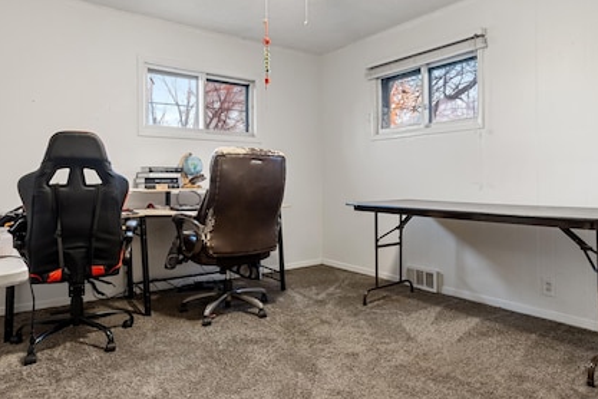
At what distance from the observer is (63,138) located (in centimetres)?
244

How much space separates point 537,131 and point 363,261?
214cm

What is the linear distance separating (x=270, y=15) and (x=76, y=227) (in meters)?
2.39

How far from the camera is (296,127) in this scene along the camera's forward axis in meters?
4.89

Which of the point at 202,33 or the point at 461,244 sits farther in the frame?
the point at 202,33

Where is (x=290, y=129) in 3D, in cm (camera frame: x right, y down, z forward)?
(-9, -77, 486)

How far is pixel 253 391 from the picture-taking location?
2.12 m

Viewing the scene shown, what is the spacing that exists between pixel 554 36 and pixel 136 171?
3441 millimetres

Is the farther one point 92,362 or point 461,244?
point 461,244

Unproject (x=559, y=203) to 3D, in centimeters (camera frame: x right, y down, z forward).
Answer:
(178, 2, 294)

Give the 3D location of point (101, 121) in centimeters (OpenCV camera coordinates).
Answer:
(-165, -66, 375)

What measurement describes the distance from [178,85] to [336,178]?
6.28 ft

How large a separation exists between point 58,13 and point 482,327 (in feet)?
12.9

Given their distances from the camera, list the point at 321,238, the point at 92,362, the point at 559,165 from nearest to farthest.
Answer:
the point at 92,362 → the point at 559,165 → the point at 321,238

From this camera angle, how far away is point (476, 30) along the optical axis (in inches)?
133

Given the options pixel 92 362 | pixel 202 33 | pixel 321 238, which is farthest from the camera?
pixel 321 238

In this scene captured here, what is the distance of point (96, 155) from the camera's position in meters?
2.51

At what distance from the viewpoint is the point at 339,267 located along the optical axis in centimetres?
483

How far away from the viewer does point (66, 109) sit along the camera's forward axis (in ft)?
11.8

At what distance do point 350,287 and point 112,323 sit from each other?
6.38 feet

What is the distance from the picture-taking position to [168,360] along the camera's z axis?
2473mm

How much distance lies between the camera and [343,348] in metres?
2.60

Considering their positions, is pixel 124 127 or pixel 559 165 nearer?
pixel 559 165
